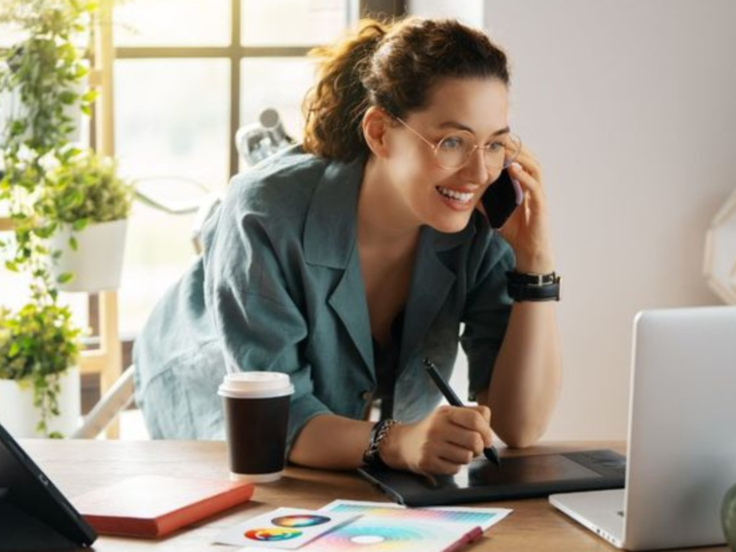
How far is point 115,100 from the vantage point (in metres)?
3.68

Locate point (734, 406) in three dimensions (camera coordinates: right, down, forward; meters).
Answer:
(0.38, 0.13, 1.49)

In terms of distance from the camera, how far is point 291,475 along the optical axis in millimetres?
1866

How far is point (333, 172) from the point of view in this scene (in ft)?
7.23

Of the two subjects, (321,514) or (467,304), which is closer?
(321,514)

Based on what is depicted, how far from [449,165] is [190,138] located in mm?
1851

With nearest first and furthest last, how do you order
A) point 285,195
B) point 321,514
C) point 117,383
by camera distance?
point 321,514, point 285,195, point 117,383

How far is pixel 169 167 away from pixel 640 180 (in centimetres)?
120

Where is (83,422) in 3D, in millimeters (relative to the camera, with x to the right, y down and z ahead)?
(-661, 340, 3412)

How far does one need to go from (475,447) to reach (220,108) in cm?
218

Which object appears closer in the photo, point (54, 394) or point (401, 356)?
point (401, 356)

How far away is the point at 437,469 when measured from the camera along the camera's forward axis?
5.81ft

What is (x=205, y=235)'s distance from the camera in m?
2.29

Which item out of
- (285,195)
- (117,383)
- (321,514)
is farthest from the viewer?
(117,383)

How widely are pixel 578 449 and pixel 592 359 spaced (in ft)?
5.54

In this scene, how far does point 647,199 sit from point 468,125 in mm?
1716

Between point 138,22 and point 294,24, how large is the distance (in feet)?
1.32

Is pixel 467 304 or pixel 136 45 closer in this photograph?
pixel 467 304

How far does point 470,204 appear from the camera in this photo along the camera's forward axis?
206 cm

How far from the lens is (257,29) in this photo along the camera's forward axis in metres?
3.76

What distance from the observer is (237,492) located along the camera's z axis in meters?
1.68

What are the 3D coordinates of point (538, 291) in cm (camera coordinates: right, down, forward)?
(26, 2, 221)

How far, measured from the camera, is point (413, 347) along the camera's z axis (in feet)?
7.41
